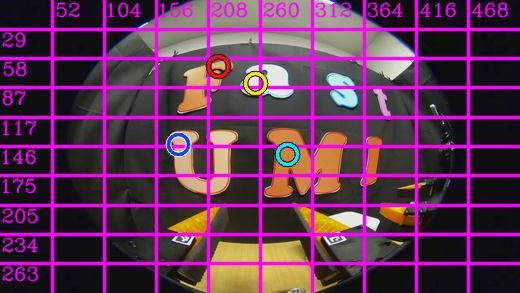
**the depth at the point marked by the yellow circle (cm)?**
54.6 centimetres

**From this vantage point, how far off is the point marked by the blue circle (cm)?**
54.2 centimetres

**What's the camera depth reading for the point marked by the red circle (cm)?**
54.9 centimetres

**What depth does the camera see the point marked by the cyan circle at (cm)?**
54.6 centimetres

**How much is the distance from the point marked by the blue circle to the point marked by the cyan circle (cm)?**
51.6 centimetres

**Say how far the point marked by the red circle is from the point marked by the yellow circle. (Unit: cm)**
26.4 centimetres

